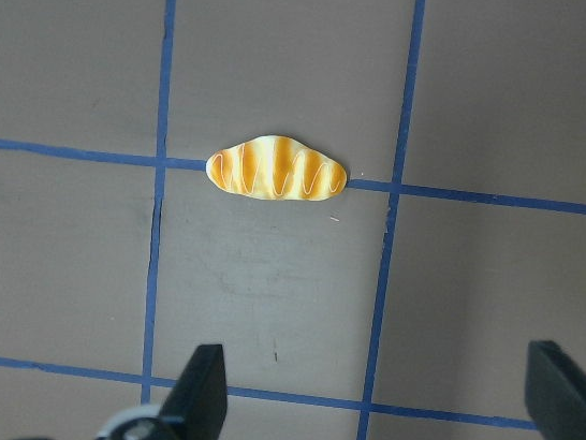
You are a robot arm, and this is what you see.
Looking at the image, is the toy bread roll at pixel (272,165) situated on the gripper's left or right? left
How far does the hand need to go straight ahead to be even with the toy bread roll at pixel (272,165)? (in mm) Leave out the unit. 316
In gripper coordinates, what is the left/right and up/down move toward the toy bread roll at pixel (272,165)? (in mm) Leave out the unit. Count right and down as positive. -81, -37
